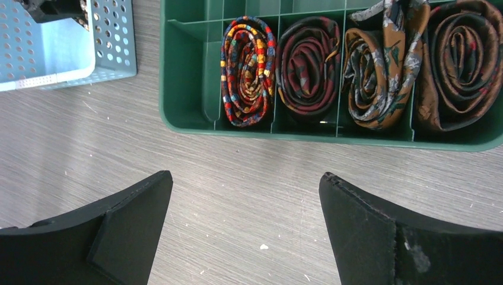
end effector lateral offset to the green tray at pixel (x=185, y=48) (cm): left: 7.0
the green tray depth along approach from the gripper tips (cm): 19.8
